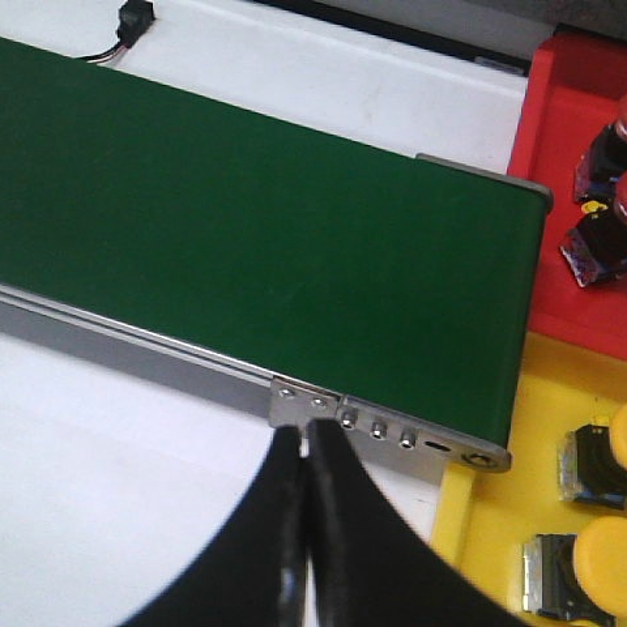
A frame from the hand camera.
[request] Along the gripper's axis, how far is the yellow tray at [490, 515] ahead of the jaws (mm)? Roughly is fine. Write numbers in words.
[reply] One hundred eighty-one millimetres
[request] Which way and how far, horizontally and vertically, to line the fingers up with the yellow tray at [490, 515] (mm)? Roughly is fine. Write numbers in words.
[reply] Right: ninety-five millimetres / down: one hundred fifty-five millimetres
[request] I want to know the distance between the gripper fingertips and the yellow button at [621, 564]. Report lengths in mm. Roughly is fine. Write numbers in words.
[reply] Two hundred four millimetres
